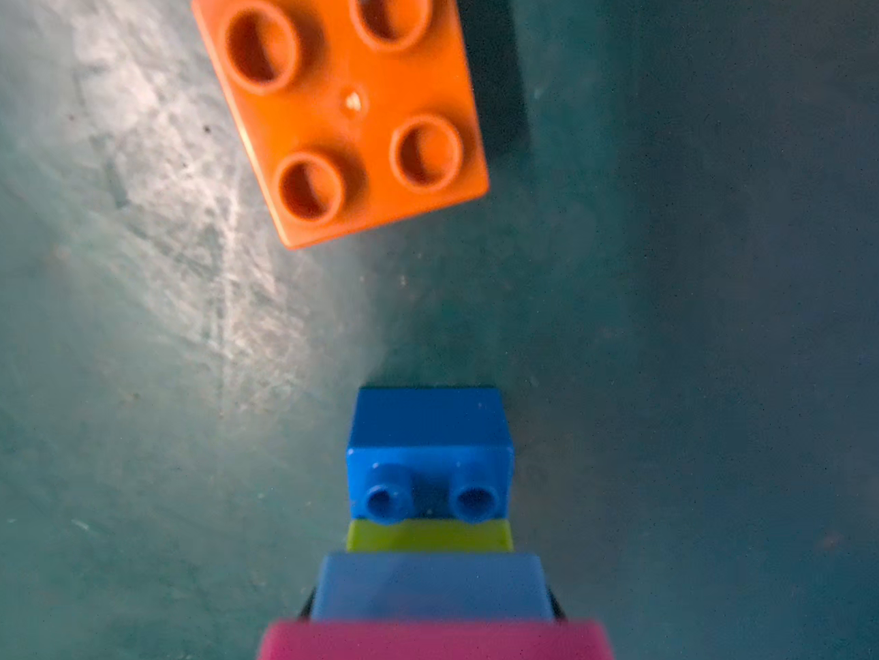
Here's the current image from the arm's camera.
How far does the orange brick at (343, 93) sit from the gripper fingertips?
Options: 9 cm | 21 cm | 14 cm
9 cm

